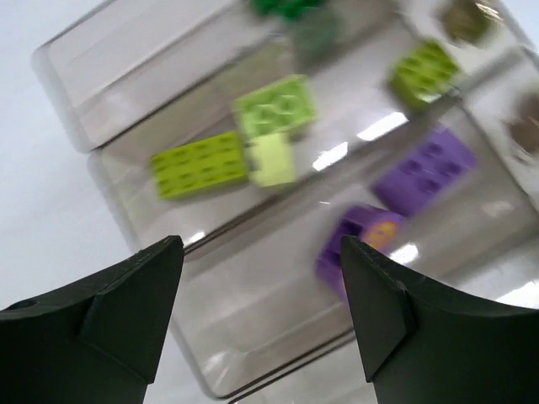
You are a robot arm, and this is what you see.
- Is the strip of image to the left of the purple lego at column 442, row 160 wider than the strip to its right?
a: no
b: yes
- b
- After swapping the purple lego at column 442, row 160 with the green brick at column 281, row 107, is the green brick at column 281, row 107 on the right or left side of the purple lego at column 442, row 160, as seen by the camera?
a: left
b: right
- b
